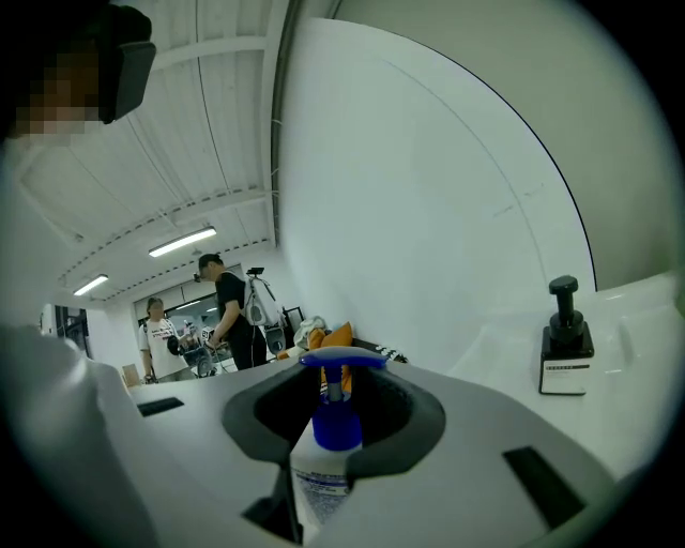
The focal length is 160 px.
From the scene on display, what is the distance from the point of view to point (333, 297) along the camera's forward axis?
3.839ft

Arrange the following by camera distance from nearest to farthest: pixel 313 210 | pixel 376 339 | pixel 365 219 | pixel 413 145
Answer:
pixel 413 145 → pixel 365 219 → pixel 376 339 → pixel 313 210

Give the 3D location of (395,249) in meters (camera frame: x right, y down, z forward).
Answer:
(0.179, -0.081, 0.501)

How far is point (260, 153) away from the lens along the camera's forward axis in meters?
1.39

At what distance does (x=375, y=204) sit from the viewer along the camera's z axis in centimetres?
51.6

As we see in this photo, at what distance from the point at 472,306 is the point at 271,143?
201.9 centimetres

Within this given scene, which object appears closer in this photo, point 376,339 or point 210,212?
point 376,339

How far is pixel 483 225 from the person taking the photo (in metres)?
0.25

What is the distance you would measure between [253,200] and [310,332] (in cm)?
179.2

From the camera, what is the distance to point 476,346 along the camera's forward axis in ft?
1.00

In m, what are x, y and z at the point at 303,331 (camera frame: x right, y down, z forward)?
(-0.421, 0.650, 1.778)

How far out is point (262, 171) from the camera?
1.61 metres

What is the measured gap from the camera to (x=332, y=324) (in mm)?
1427

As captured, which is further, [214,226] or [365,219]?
[214,226]

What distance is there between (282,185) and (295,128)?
81.2 cm

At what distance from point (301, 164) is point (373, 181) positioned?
2.559 ft

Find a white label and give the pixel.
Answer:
(564, 378)

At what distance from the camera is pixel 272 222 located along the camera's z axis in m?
2.45
